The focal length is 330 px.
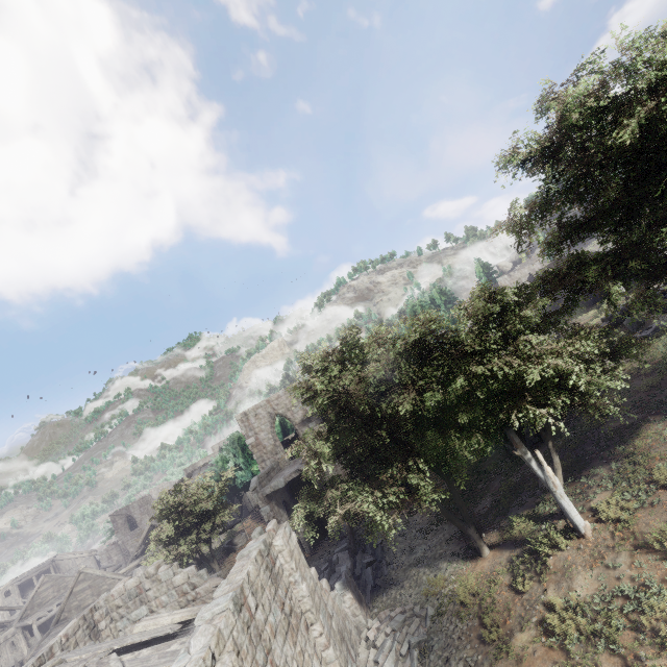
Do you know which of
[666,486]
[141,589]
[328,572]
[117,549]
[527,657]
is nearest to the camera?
[527,657]

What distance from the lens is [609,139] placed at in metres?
9.85

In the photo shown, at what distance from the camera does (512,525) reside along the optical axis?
12789mm

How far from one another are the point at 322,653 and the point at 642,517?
10.1m

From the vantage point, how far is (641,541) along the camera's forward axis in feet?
29.8

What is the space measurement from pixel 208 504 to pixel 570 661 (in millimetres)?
22315

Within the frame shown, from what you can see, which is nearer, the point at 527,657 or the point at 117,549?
the point at 527,657

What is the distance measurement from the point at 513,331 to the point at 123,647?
52.6ft

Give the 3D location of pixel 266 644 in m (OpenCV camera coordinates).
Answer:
(-1.53, 7.07, 7.57)

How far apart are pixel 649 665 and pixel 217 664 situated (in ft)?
28.4

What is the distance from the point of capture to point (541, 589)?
990cm

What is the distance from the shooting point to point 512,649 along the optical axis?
29.8 ft

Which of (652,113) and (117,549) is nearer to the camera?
(652,113)

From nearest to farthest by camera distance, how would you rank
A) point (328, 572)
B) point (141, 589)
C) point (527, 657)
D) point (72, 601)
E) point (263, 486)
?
point (527, 657) → point (141, 589) → point (328, 572) → point (263, 486) → point (72, 601)

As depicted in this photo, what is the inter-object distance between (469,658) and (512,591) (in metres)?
2.33

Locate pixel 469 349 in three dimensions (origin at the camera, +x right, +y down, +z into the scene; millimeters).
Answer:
(4097, 487, 10047)

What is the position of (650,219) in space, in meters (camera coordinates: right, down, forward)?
(9.38, -3.37, 9.86)

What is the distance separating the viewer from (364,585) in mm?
16094

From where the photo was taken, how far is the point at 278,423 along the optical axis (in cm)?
4556

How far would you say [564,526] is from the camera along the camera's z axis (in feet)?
34.8

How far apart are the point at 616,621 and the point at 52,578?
5869cm

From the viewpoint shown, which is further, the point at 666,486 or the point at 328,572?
the point at 328,572

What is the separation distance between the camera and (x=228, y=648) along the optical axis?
642cm
